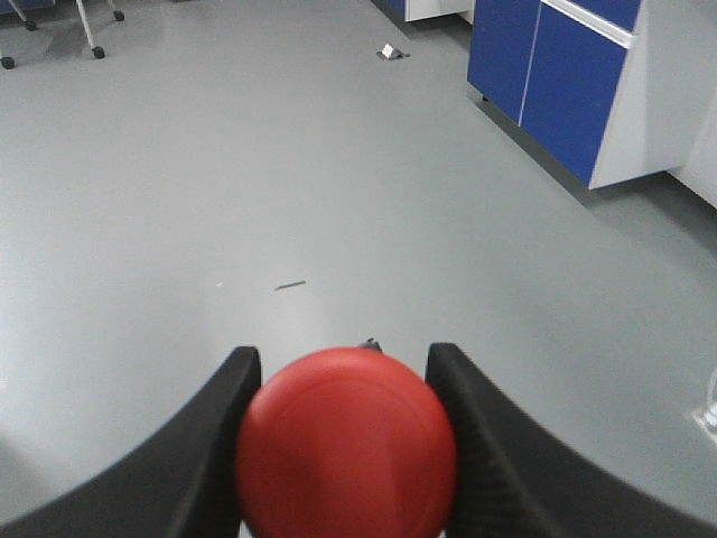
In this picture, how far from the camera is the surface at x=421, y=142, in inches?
80.2 inches.

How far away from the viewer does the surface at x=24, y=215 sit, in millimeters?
1838 millimeters.

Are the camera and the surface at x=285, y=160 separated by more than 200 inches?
No.

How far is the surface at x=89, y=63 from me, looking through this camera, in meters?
2.726 meters.

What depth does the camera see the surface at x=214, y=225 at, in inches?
68.6 inches.

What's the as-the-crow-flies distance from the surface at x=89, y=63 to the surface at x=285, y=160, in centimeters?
139.3 centimeters.

